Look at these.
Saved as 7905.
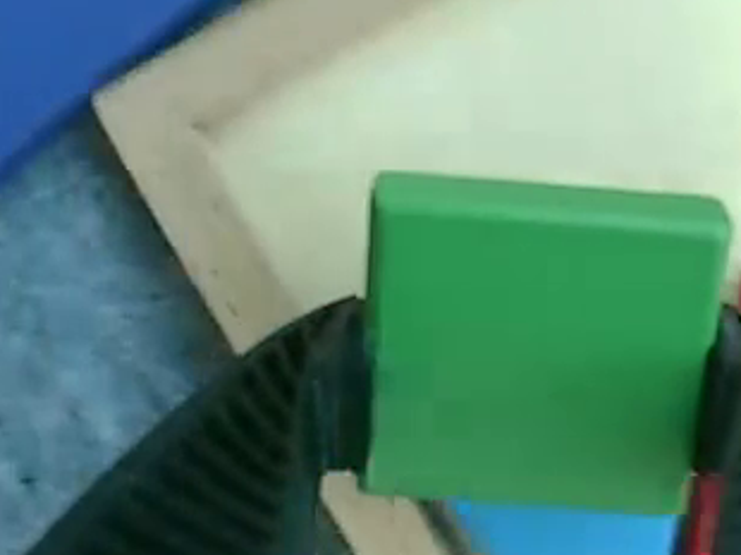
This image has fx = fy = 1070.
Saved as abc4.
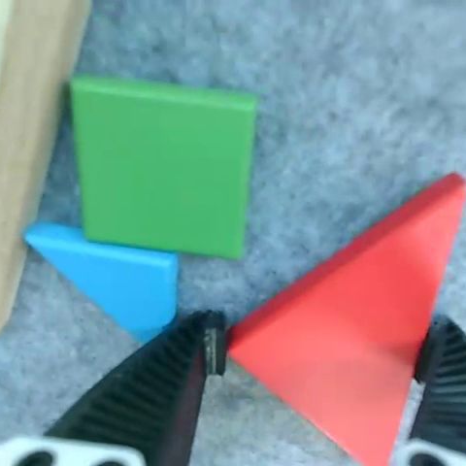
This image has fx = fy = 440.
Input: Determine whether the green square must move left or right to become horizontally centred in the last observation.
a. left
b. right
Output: b. right
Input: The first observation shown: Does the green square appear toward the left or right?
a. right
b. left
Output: a. right
